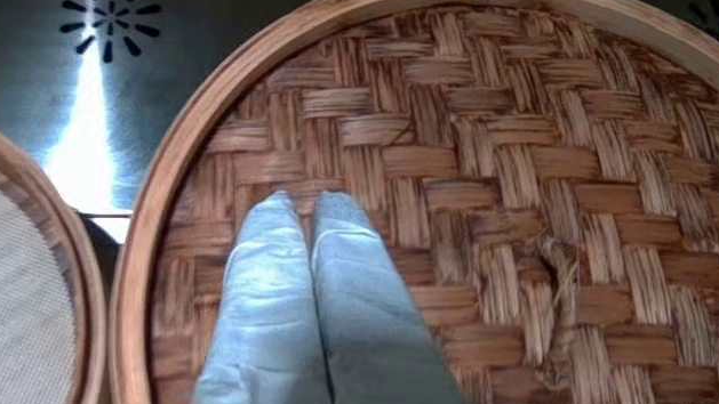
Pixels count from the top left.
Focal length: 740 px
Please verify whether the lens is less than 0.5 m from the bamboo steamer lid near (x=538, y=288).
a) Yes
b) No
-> a
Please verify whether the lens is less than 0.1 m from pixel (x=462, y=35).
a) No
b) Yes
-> a
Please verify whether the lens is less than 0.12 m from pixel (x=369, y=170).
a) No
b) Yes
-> a
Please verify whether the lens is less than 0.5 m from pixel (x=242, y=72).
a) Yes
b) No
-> a
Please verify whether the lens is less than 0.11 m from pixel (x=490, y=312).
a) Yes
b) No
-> b
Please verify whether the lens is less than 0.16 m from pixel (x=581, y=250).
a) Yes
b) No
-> b
